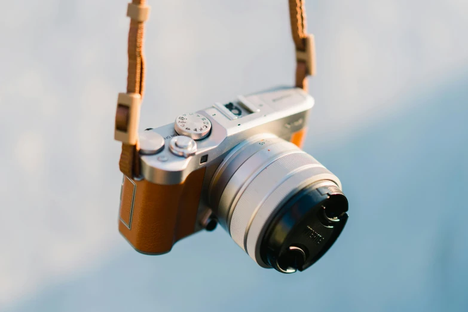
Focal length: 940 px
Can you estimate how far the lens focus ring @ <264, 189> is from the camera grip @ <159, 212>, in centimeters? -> 5.6 cm
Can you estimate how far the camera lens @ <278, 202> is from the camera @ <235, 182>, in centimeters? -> 2.9 cm
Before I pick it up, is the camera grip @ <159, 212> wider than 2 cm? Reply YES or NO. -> YES
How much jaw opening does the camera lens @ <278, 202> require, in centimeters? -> It's about 6.0 cm across.
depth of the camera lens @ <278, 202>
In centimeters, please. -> Depth: 47.9 cm.
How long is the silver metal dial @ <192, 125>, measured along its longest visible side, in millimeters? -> It's about 19 mm long.
